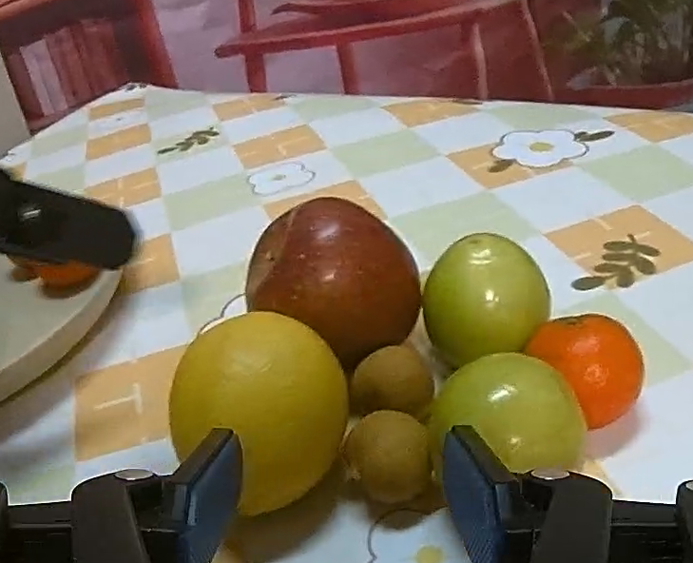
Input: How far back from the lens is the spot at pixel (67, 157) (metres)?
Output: roughly 0.549 metres
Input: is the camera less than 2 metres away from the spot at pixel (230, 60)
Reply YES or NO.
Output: YES
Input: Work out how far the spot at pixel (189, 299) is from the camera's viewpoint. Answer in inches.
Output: roughly 13.2 inches
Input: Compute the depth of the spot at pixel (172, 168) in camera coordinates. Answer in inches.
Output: roughly 18.9 inches
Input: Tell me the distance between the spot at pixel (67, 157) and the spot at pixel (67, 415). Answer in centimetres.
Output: roughly 33.5 centimetres
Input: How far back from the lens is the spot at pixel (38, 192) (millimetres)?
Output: roughly 180 millimetres
